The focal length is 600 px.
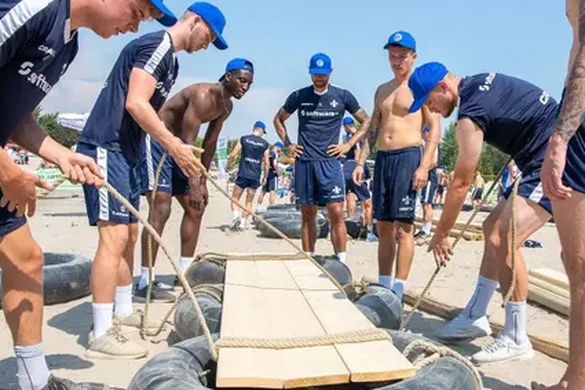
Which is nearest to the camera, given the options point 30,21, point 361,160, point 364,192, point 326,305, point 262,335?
point 30,21

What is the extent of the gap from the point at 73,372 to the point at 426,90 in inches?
108

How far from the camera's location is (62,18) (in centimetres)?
237

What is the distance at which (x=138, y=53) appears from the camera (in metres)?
3.79

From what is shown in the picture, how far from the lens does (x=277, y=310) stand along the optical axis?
3.46m

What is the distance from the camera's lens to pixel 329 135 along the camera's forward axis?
257 inches

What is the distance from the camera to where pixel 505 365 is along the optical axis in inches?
141

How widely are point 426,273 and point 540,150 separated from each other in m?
3.46

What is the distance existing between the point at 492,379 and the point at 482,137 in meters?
1.43

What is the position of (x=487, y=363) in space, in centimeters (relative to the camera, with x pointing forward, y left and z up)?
(360, -119, -102)

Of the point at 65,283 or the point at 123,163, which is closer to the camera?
the point at 123,163

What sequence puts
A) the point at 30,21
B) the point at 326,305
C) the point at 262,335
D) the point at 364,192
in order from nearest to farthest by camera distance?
the point at 30,21
the point at 262,335
the point at 326,305
the point at 364,192

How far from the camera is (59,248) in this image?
8378mm

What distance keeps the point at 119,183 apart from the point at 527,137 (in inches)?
102

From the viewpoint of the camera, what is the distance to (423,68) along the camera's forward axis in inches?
155

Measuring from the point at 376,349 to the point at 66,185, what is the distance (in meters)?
21.7

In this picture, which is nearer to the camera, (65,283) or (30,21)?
(30,21)

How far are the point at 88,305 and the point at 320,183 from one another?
2625 mm

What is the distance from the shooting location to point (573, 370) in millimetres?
2556

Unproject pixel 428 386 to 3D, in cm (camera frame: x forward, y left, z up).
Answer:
(218, -50, -70)

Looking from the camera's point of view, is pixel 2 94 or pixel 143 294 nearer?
pixel 2 94

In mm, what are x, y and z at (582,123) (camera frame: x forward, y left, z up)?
(2486, -1234, 304)

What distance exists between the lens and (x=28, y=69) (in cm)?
241
